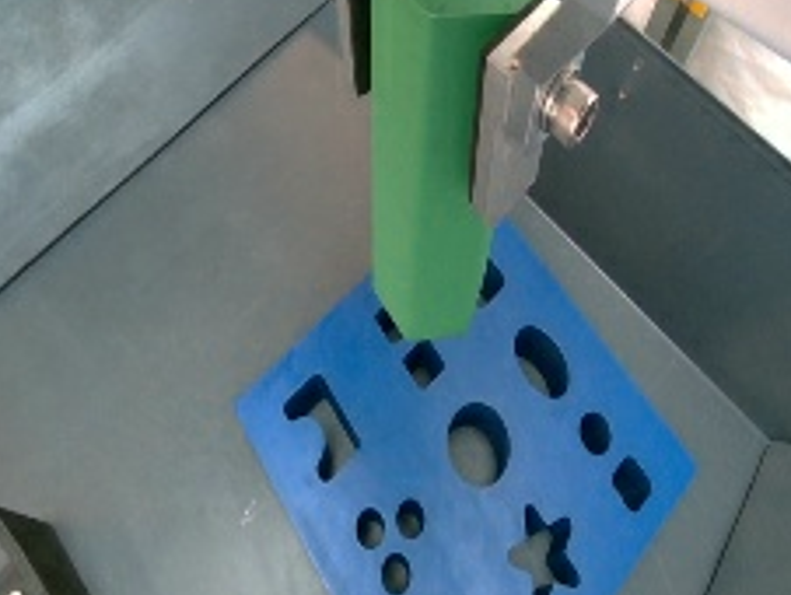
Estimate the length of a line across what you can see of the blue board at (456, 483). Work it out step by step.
Real size ≈ 22.7 cm
Edges: (327, 581), (614, 363)
Size in the image = sqrt((614 - 327)^2 + (581 - 363)^2) = 360 px
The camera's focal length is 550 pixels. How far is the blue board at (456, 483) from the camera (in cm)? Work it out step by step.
Distance = focal length * real size / size in the image = 550 * 22.7 / 360 = 34.7 cm
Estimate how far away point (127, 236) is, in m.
0.47
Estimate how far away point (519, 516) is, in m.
0.36
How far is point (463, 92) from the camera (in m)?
0.12
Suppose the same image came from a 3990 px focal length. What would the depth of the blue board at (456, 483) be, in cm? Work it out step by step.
Distance = focal length * real size / size in the image = 3990 * 22.7 / 360 = 251.6 cm
